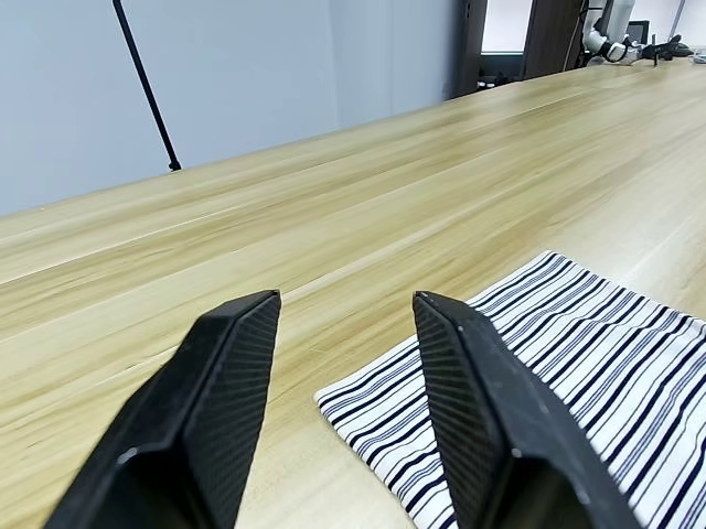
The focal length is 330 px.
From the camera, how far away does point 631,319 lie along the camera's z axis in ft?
0.982

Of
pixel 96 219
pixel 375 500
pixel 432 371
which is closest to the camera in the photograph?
pixel 432 371

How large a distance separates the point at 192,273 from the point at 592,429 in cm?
42.3

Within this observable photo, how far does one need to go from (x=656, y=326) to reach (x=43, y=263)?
0.714 metres

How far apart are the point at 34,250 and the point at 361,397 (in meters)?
0.552

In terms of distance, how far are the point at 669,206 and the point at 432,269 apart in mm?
351

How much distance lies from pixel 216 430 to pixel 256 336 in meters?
0.024

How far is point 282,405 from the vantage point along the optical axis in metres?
0.259

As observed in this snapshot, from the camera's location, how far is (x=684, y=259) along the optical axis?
361 millimetres

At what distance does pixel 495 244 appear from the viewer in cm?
41.6

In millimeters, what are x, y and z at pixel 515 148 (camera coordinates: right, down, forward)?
(325, -274, 679)

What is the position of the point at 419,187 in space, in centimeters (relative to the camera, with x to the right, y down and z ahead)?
(11.0, -16.3, 57.2)

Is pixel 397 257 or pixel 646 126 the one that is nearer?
pixel 397 257

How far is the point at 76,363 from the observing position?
308 millimetres

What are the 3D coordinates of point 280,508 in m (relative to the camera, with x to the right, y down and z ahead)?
(-0.046, 0.138, 0.204)

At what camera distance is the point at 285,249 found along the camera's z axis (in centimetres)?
44.2

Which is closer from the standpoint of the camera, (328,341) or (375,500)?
(375,500)

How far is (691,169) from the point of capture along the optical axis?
0.531m

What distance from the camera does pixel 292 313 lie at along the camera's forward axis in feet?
1.128

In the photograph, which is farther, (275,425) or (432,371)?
(275,425)

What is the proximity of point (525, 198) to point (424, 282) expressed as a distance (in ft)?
0.842

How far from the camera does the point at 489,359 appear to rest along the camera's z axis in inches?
2.43

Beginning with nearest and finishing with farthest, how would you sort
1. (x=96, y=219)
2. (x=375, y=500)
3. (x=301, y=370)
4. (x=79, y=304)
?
(x=375, y=500), (x=301, y=370), (x=79, y=304), (x=96, y=219)
